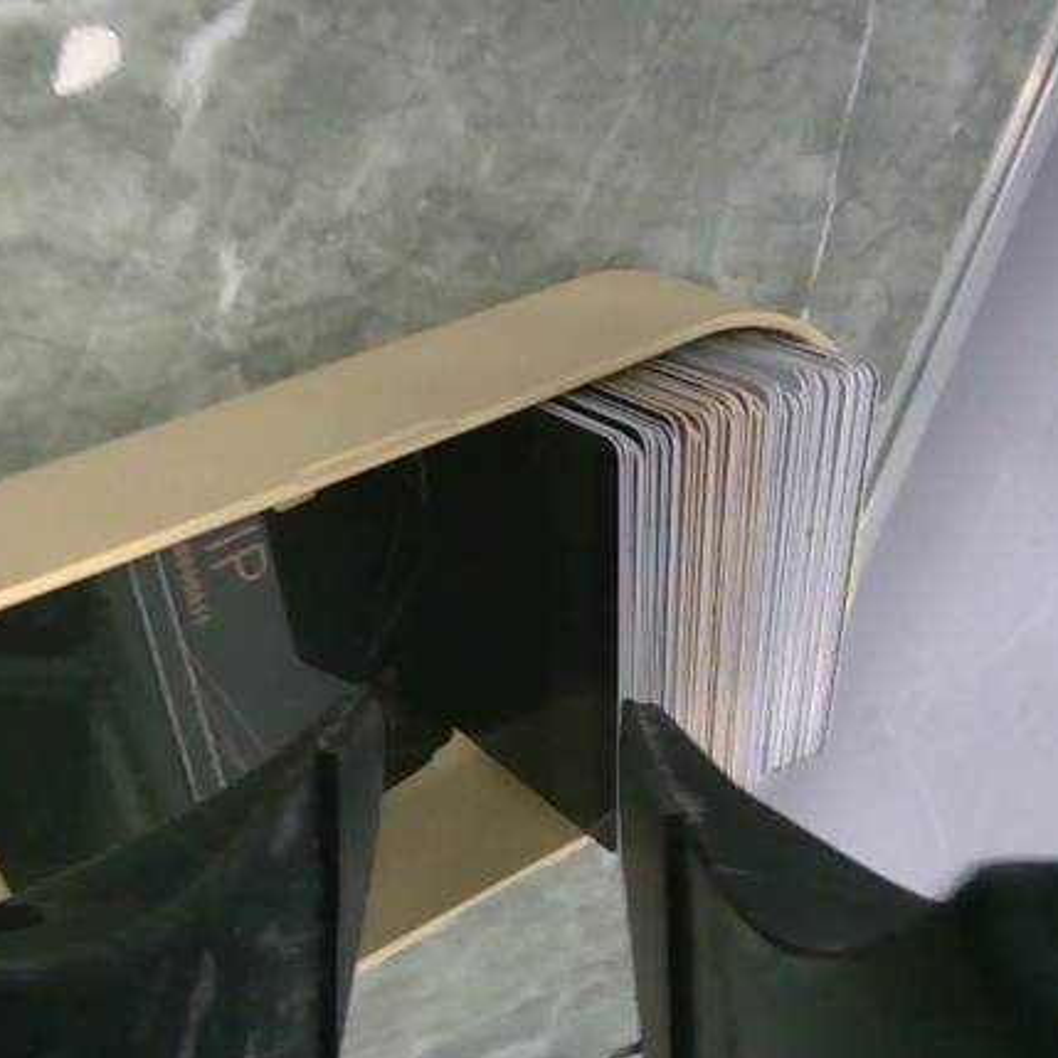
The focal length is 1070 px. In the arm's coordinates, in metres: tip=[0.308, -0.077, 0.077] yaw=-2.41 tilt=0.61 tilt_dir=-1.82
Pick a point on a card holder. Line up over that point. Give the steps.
Card holder: pixel (299, 457)
Spot straight below the gripper: (329, 527)
Error right in the image: about -0.014 m
Error up in the image: about 0.028 m
Image right, in the arm's axes = (cos(yaw), sin(yaw)) = (cos(-2.41), sin(-2.41)) = (-0.744, -0.668)
Image up, in the arm's axes = (-sin(yaw), cos(yaw)) = (0.668, -0.744)
Move = error right * image right + error up * image up = -0.014 * (-0.744, -0.668) + 0.028 * (0.668, -0.744) = (0.029, -0.011) m
Target = tip + move = (0.308, -0.077) + (0.029, -0.011) = (0.337, -0.088) m
Distance to move = sqrt(0.029^2 + (-0.011)^2) = 0.031 m
Lined up before the move (within 0.02 m)? 0.031 >= 0.02, so no
